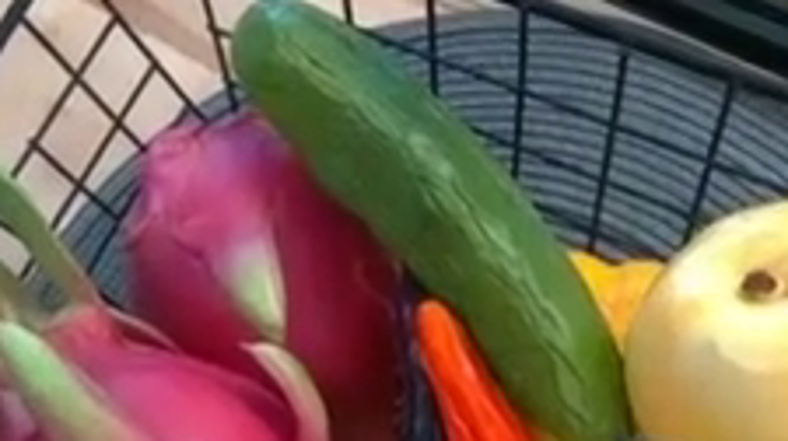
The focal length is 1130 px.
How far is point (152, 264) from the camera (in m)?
0.35
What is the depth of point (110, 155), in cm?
47.2
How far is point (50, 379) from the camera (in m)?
0.27
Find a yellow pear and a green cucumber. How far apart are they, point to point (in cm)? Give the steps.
Yellow pear: at (786, 330), depth: about 25.9 cm
Green cucumber: at (425, 208), depth: about 31.1 cm
Gap in the image plane: about 8.4 cm
Depth gap = 31.1 - 25.9 = 5.2 cm
Total distance = sqrt(gap in the image plane^2 + depth gap^2) = sqrt(8.4^2 + 5.2^2) = 9.9 cm
